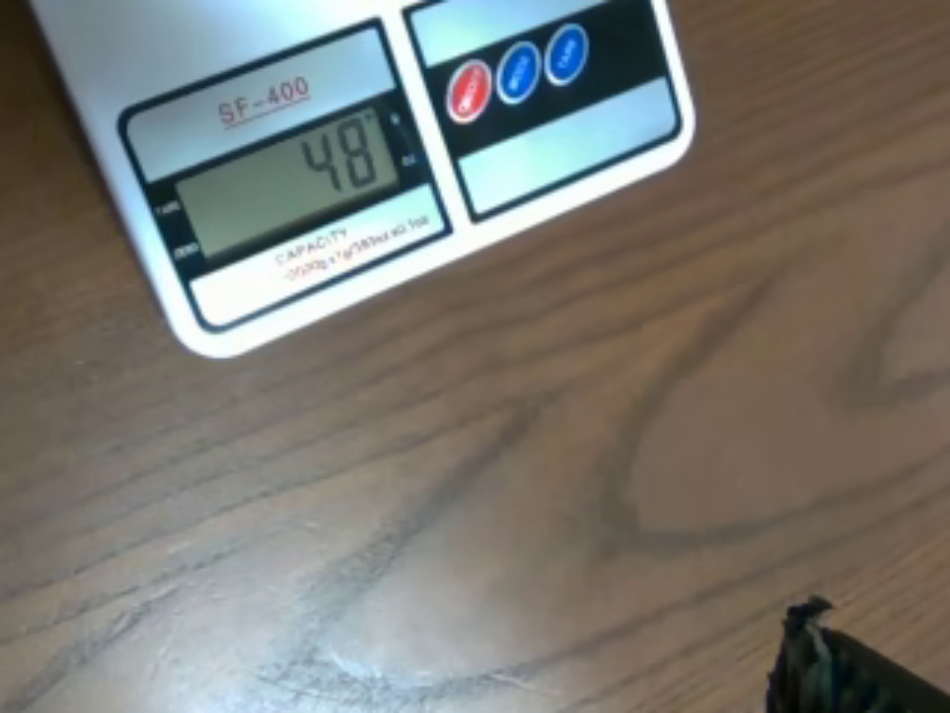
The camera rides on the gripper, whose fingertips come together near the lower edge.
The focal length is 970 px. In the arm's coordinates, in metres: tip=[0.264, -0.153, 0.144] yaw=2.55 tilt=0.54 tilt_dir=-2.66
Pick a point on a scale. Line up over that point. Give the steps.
Scale: pixel (368, 57)
Going straight down, the gripper lands at: (194, 484)
Error right in the image ~ 0.037 m
Error up in the image ~ 0.103 m
Image right, in the arm's axes = (cos(yaw), sin(yaw)) = (cos(2.55), sin(2.55)) = (-0.830, 0.558)
Image up, in the arm's axes = (-sin(yaw), cos(yaw)) = (-0.558, -0.830)
Move = error right * image right + error up * image up = 0.037 * (-0.830, 0.558) + 0.103 * (-0.558, -0.830) = (-0.088, -0.065) m
Goal = tip + move = (0.264, -0.153) + (-0.088, -0.065) = (0.176, -0.218) m
Length of the move = sqrt((-0.088)**2 + (-0.065)**2) = 0.109 m
Lined up before the move (within 0.02 m)? 0.109 >= 0.02, so no
